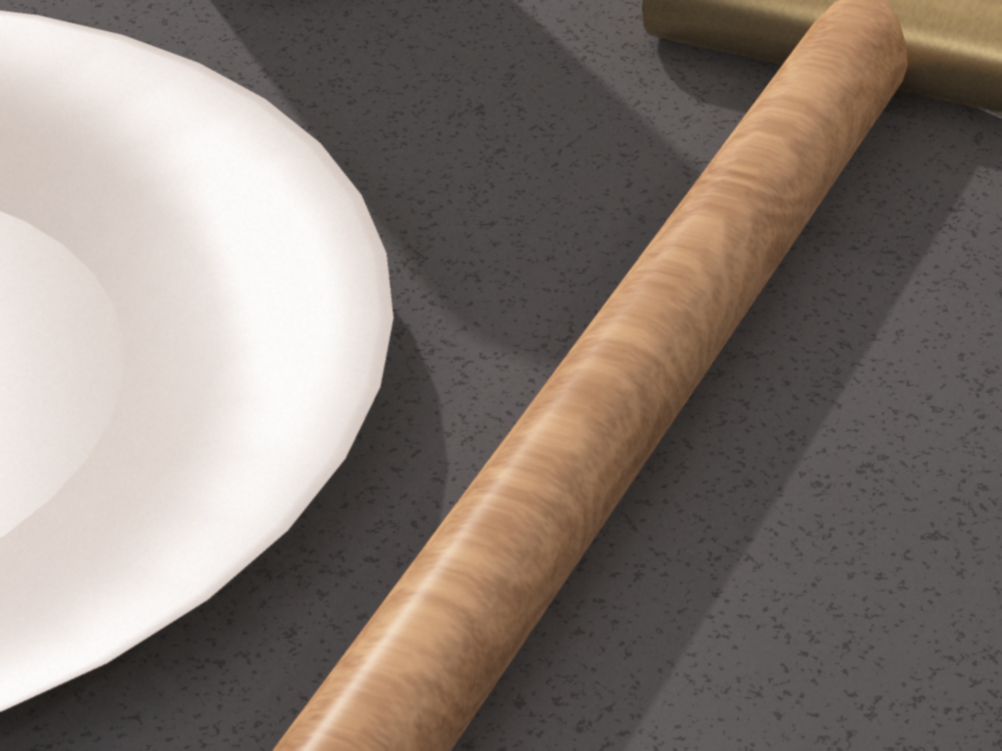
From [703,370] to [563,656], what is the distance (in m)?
0.079

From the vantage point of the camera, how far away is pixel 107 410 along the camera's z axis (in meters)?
0.588

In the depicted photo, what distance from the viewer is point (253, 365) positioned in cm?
58.6

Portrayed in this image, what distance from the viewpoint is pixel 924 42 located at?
67.1 cm

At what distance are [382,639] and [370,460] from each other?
8.6 centimetres

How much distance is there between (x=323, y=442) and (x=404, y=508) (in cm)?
2.4

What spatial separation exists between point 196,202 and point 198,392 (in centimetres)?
6.6

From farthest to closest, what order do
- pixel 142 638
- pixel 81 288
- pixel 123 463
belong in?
pixel 81 288
pixel 123 463
pixel 142 638

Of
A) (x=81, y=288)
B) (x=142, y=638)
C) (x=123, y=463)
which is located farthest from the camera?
(x=81, y=288)

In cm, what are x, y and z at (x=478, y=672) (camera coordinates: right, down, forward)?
(-0.4, 5.2, 50.4)

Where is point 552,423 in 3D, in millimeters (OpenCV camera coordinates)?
(10, 9, 547)

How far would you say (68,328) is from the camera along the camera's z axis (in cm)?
61.1

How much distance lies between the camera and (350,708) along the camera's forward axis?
1.592 feet

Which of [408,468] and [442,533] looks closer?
[442,533]

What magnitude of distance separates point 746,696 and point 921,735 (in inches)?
1.28

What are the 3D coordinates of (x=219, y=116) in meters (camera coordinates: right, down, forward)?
(-0.064, -0.059, 0.654)

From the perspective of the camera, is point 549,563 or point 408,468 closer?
point 549,563

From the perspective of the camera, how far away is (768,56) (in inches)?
27.29

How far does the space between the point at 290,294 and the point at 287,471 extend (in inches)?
2.48

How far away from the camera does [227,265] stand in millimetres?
616

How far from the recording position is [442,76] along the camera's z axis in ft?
2.294

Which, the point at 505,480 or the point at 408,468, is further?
the point at 408,468

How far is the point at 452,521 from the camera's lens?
527 mm
